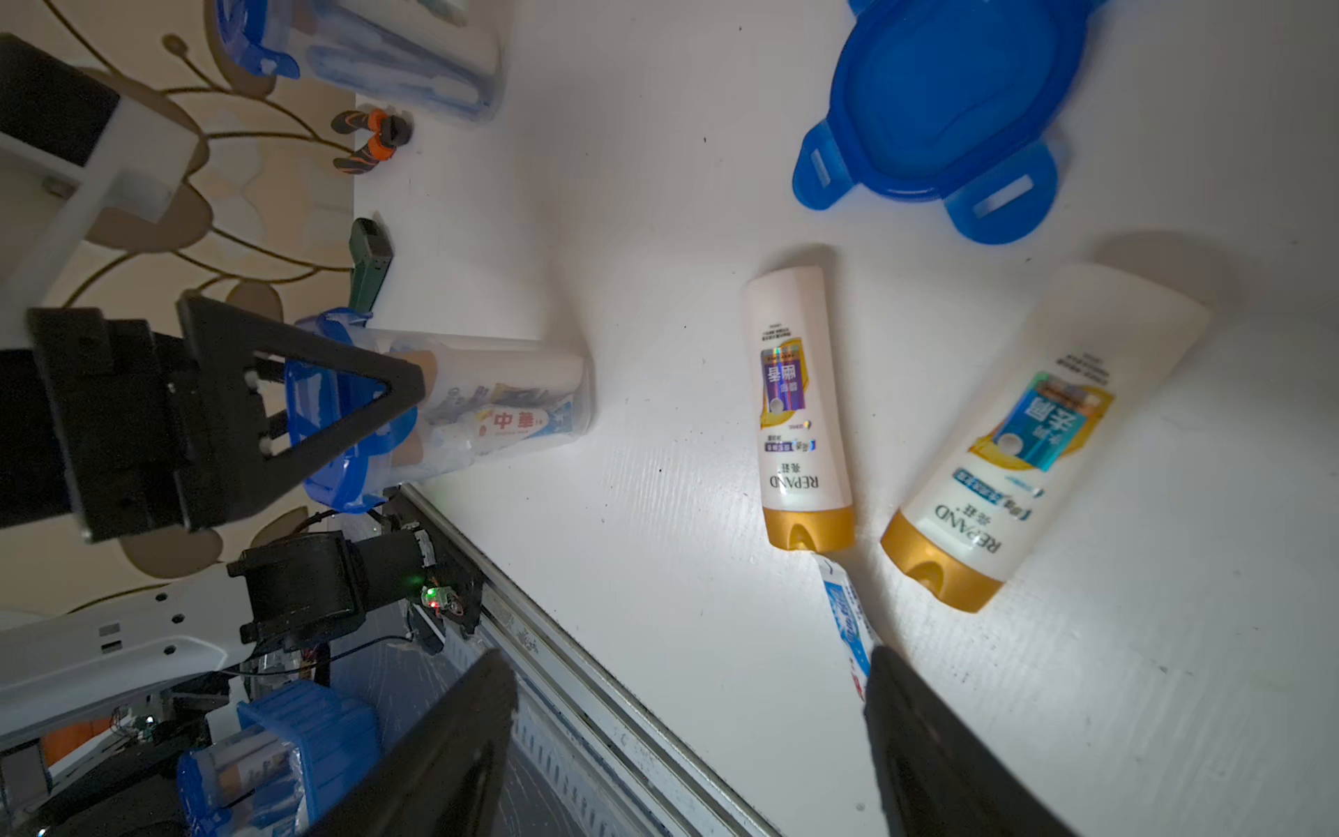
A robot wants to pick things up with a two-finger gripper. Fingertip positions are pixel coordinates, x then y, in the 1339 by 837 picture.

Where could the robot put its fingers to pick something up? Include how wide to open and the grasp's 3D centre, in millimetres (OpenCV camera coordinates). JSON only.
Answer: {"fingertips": [[747, 414], [868, 403]], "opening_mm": 59, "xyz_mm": [57, 0, 219]}

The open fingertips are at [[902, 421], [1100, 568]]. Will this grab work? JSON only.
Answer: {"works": true}

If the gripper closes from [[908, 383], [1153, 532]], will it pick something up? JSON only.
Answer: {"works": true}

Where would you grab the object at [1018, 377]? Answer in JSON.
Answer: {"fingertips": [[938, 399], [1112, 499]]}

